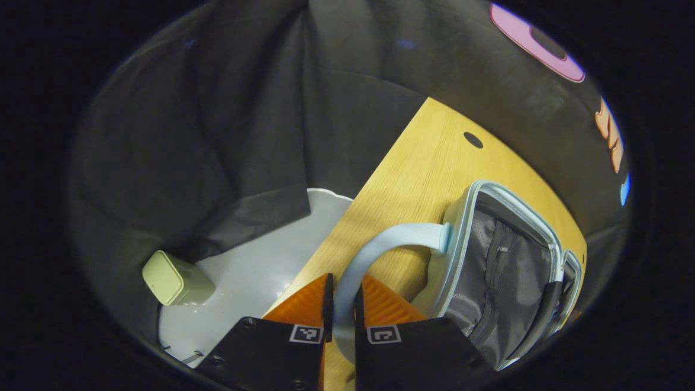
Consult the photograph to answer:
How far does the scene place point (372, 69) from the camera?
0.404 metres

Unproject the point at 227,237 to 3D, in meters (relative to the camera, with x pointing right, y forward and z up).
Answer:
(-0.449, 0.592, -0.180)

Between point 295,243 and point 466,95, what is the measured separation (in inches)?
31.48

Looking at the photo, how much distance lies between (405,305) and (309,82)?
1.961 feet

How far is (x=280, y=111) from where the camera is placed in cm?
44.8

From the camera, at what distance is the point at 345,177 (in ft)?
2.627

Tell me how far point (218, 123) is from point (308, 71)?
297 millimetres

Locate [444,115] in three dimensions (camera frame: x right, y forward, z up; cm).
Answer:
(23.0, 37.1, 21.5)

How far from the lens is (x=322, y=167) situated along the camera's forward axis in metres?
0.758

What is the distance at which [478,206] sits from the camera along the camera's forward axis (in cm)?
18.0

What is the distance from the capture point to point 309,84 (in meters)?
0.464

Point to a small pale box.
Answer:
(172, 276)

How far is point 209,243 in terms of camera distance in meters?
0.547

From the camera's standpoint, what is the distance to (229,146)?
16.55 inches

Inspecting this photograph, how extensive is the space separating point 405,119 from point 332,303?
550 millimetres

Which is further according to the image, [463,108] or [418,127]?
[463,108]

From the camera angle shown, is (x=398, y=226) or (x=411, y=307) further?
(x=398, y=226)

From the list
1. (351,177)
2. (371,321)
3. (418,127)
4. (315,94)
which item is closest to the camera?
(371,321)
